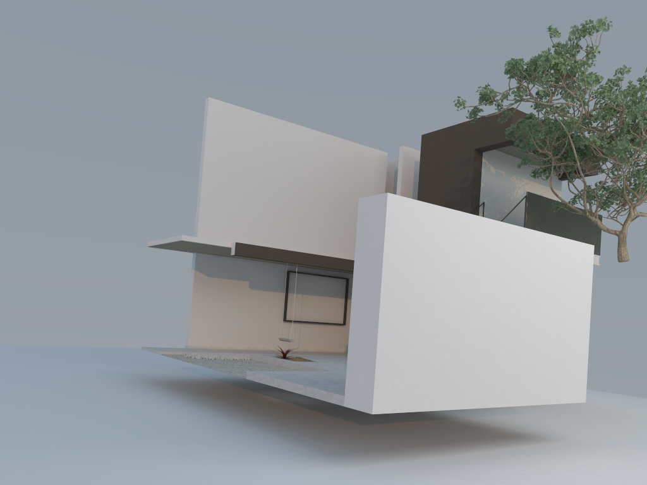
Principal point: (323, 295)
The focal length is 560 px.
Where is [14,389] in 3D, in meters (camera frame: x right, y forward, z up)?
(-5.27, 9.51, -1.62)

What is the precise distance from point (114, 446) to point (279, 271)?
8213mm

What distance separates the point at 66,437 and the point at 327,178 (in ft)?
33.2

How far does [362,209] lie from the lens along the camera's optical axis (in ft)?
20.6

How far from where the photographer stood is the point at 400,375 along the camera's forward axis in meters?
6.10

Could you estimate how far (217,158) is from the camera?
13.0 meters

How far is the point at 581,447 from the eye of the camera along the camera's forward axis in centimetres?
816

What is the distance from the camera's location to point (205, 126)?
12893 millimetres

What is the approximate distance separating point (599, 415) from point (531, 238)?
602 cm

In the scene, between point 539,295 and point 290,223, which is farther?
point 290,223

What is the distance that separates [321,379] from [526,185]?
9.13m

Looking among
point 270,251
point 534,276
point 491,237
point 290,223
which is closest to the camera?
point 491,237

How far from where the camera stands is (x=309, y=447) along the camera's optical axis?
6.92 m

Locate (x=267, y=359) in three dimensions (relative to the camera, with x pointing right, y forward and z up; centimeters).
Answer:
(-109, 1087, -126)

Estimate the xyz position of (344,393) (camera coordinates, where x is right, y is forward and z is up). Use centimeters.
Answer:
(25, 647, -114)

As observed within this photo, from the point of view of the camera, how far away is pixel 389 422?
29.6 ft

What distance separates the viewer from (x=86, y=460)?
18.5 feet

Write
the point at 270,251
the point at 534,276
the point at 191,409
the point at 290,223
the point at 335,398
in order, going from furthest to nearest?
the point at 290,223
the point at 270,251
the point at 191,409
the point at 534,276
the point at 335,398

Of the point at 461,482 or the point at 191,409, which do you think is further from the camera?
the point at 191,409

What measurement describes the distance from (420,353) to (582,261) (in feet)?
11.7

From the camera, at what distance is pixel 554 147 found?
10924 millimetres

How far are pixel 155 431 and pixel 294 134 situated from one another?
366 inches

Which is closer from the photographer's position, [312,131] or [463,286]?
[463,286]
